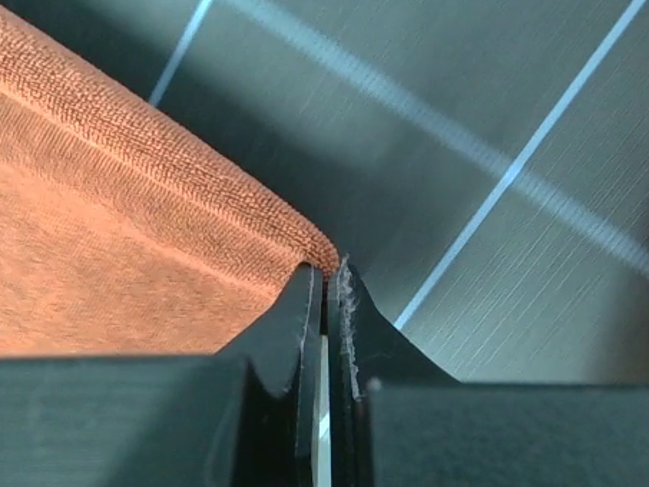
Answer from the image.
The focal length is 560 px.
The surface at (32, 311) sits 19.0 cm from the camera.
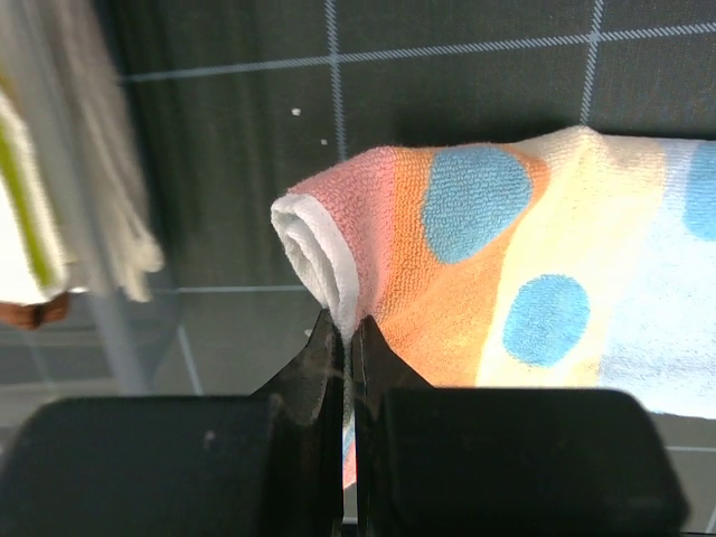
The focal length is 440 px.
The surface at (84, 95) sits 17.1 cm from the camera.
